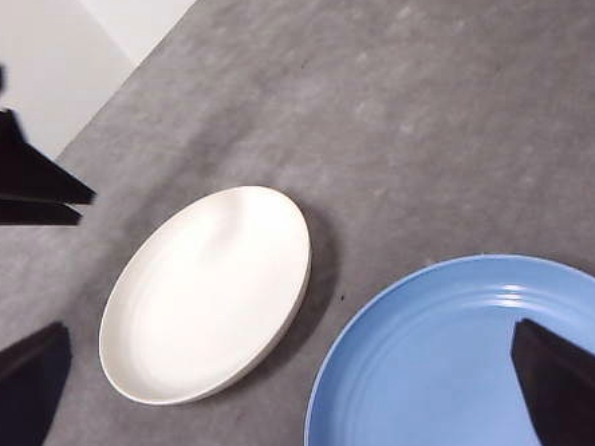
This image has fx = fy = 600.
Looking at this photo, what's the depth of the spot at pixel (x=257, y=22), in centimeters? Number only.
77.6
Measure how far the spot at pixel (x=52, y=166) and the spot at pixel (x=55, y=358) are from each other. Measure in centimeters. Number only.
35.2
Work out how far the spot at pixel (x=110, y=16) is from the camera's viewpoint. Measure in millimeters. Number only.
1398
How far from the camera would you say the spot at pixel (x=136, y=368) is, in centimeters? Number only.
48.1
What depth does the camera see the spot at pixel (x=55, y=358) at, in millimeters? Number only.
117
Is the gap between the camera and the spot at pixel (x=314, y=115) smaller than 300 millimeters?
No.
